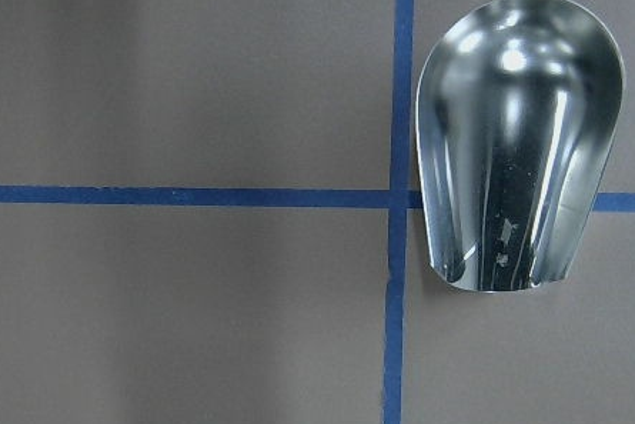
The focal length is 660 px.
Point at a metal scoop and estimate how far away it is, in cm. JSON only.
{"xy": [518, 96], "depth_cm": 32.4}
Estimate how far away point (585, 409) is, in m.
0.36
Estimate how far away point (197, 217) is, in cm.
37.7
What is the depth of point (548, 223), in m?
0.33
